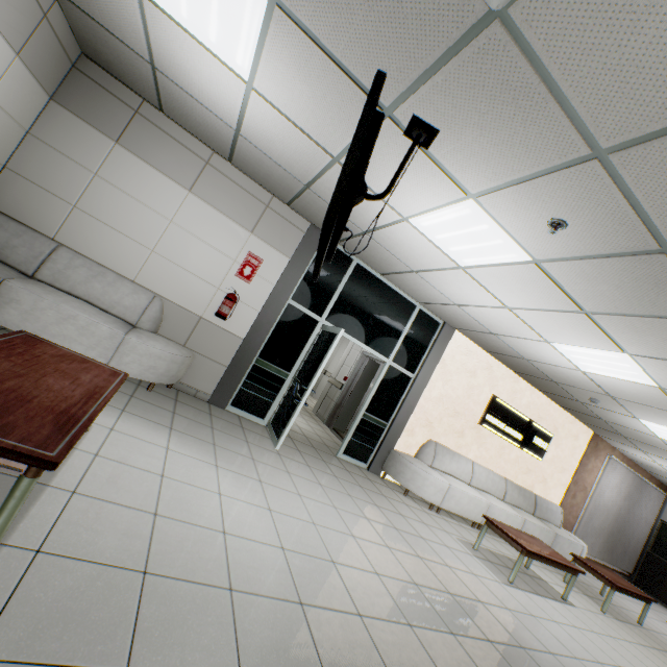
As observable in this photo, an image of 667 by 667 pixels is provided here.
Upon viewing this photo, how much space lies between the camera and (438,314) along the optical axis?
6.46 meters

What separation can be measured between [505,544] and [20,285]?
8790 millimetres

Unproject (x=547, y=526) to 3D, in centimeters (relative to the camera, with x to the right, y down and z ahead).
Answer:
(485, 437, 755)

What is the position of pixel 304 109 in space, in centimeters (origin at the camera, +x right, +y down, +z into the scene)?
(-25, -198, 296)

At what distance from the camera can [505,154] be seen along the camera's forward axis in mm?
2311

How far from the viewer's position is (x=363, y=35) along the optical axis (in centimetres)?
205

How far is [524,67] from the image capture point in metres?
1.75

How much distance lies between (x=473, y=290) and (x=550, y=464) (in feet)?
21.8

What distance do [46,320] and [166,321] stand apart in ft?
4.69

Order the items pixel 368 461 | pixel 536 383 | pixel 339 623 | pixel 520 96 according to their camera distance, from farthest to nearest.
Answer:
pixel 536 383
pixel 368 461
pixel 339 623
pixel 520 96

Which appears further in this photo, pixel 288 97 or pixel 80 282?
pixel 80 282

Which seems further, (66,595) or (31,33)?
(31,33)

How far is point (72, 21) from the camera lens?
3561 millimetres

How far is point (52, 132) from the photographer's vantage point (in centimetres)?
412

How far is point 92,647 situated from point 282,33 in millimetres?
3546

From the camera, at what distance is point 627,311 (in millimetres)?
3248

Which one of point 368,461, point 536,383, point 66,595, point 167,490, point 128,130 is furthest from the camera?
point 536,383

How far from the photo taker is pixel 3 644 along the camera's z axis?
119 centimetres

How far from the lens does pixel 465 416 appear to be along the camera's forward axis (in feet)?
23.7

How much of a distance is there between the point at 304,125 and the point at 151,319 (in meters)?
3.16

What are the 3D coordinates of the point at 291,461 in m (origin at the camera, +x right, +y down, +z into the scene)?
(-0.59, 1.77, 4.64)

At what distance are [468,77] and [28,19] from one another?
4.20 metres

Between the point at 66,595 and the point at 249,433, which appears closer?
the point at 66,595
